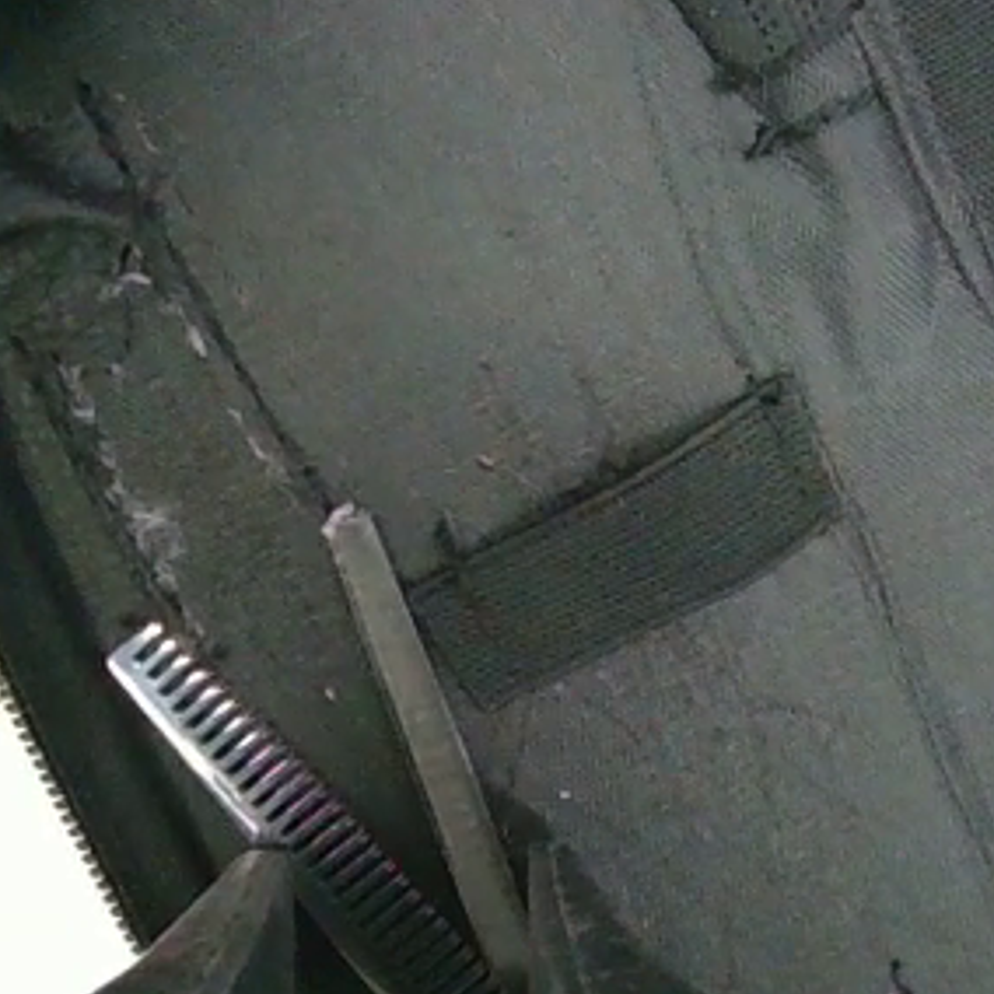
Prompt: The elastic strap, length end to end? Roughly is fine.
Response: 0.05 metres

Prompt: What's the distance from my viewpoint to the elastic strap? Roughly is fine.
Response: 0.14 metres

